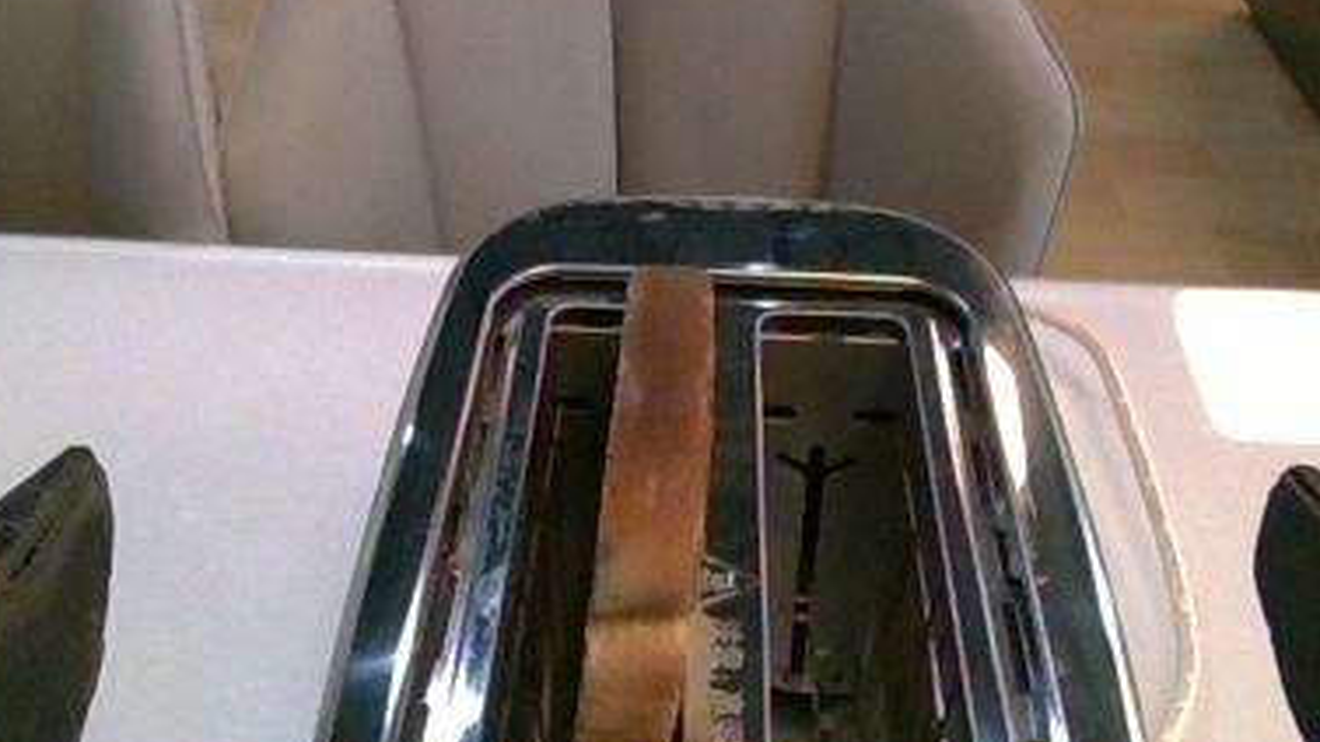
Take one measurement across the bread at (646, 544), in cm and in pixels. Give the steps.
True size ≈ 1.8 cm
Endpoints: (599, 539), (700, 550)
Size in the image = √((700 - 599)² + (550 - 539)²) = 102 px
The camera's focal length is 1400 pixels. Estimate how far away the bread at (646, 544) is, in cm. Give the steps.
Depth = focal length × true size / size in the image = 1400 × 1.8 / 102 = 24.7 cm
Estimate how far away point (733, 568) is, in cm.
28.1
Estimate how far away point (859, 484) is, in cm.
37.7
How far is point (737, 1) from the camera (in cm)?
85.9
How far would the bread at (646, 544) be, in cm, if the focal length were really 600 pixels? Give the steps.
Depth = focal length × true size / size in the image = 600 × 1.8 / 102 = 10.6 cm
